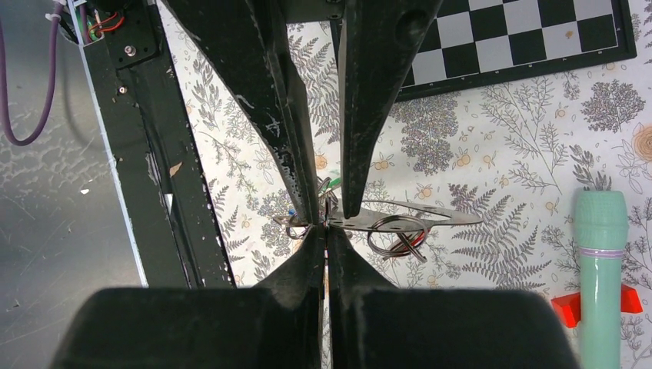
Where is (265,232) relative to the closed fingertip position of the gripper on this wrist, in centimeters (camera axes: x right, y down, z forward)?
(-8.2, 3.9, 28.4)

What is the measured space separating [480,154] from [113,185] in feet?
1.60

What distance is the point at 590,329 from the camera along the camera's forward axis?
35.2cm

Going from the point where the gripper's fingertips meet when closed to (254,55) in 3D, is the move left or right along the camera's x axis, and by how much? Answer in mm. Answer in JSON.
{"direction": "left", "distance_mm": 17}

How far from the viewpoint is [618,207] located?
0.34m

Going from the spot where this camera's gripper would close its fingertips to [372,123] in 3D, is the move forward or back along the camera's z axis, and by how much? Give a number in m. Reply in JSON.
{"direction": "back", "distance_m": 0.052}

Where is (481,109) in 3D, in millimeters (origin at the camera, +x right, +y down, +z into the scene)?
(181, -94, 393)

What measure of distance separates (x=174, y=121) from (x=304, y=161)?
401mm

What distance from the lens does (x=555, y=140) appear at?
1.250 ft

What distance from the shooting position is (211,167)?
0.44 m

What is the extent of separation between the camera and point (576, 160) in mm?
378

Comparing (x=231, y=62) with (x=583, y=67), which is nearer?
(x=231, y=62)

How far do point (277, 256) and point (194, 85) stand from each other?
0.835ft

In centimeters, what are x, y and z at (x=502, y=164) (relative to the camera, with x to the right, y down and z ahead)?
(20.4, -2.8, 39.0)

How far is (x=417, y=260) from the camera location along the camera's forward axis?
1.331 feet

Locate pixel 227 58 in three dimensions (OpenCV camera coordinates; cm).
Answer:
(-2.5, -3.1, 8.0)

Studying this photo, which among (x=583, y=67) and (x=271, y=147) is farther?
(x=583, y=67)

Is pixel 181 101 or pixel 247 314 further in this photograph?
pixel 181 101

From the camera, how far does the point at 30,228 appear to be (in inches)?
19.09

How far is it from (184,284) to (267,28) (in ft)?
1.46

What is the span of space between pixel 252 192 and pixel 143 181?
158 mm

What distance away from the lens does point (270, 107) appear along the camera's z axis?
9.2cm

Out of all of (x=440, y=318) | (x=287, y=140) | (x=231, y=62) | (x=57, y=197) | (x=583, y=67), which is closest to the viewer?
(x=440, y=318)

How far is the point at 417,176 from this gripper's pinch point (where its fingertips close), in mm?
279

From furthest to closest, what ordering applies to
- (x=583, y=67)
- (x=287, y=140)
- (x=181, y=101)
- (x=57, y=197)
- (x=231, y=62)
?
(x=57, y=197)
(x=181, y=101)
(x=583, y=67)
(x=287, y=140)
(x=231, y=62)

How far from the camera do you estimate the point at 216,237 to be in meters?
0.44

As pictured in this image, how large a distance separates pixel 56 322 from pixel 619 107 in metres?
0.79
